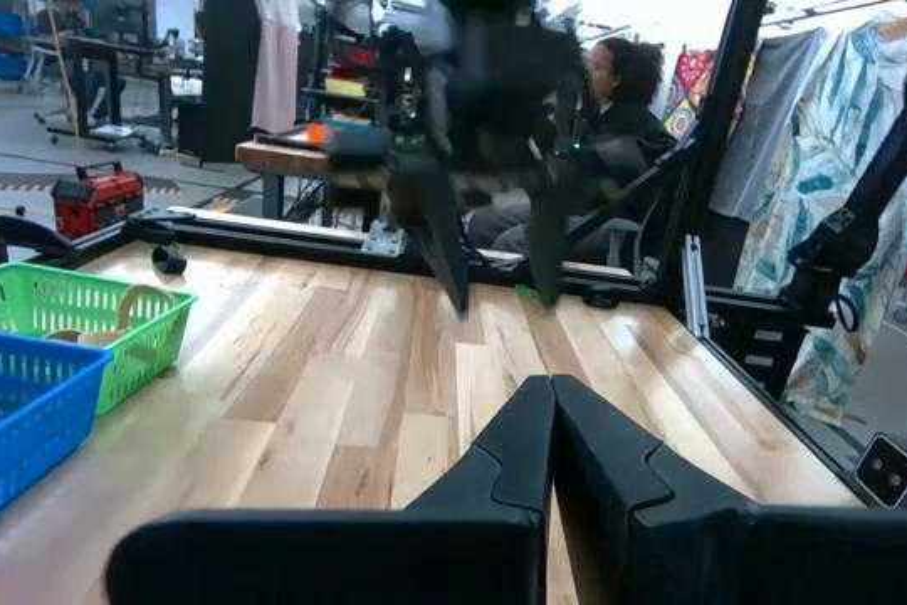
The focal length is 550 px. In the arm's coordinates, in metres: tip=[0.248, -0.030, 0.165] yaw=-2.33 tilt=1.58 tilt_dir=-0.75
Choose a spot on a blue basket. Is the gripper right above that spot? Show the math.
Blue basket: pixel (34, 378)
Going straight down, the gripper lands: below the picture
Gap right in the picture ≈ -0.282 m
Gap up in the picture ≈ 0.200 m
Picture right, in the arm's axes = (cos(yaw), sin(yaw)) = (cos(-2.33), sin(-2.33)) = (-0.688, -0.725)
Picture up, in the arm's axes = (-sin(yaw), cos(yaw)) = (0.725, -0.688)
Move = gap right · picture right + gap up · picture up = -0.282 · (-0.688, -0.725) + 0.200 · (0.725, -0.688) = (0.339, 0.067) m
New position = tip + move = (0.248, -0.030) + (0.339, 0.067) = (0.587, 0.037) m
Distance to move = √(0.339² + 0.067²) = 0.346 m
Lined up (within 0.02 m)? 0.346 ≥ 0.02, so no
